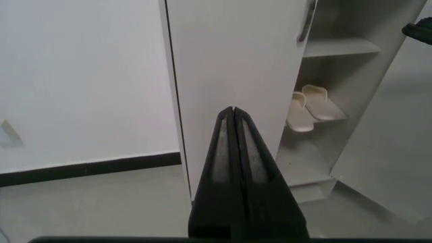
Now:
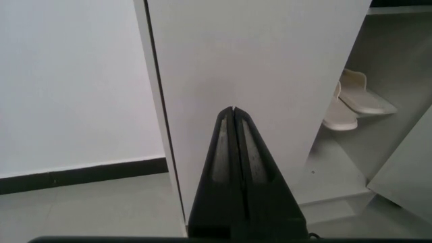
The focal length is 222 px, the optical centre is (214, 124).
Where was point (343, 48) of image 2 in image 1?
[293, 81]
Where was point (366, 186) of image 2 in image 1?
[329, 174]
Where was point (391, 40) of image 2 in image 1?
[343, 66]
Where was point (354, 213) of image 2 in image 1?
[324, 196]
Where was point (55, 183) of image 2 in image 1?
[86, 173]
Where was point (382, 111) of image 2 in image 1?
[333, 117]
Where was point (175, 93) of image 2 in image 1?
[191, 109]
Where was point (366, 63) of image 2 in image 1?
[328, 81]
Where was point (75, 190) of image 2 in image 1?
[102, 178]
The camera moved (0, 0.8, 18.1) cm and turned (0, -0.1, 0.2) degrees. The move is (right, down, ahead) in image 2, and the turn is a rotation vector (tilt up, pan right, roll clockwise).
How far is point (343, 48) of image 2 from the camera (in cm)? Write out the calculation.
Same point in image 1: (293, 81)
Lens distortion: small
With the camera's turn undone = (293, 81) rotated by (0, 0.1, -0.2) degrees = (293, 81)
Shift in x = 293 - 343 = -50 px
Pixels from centre = 293 - 214 = 79 px
Depth = (focal length * move right - pixels from centre * move ahead) / shift = (222 * 0 - 79 * 18.1) / (-50) = (0 - 1429.9) / (-50) = -1429.9 / (-50) = 28.6 cm
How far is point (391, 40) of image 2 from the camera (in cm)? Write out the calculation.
Same point in image 1: (343, 66)
Lens distortion: small
With the camera's turn undone = (343, 66) rotated by (0, 0.1, -0.2) degrees = (343, 65)
Shift in x = 343 - 391 = -48 px
Pixels from centre = 343 - 214 = 129 px
Depth = (focal length * move right - pixels from centre * move ahead) / shift = (222 * 0 - 129 * 18.1) / (-48) = (0 - 2334.9) / (-48) = -2334.9 / (-48) = 48.6 cm
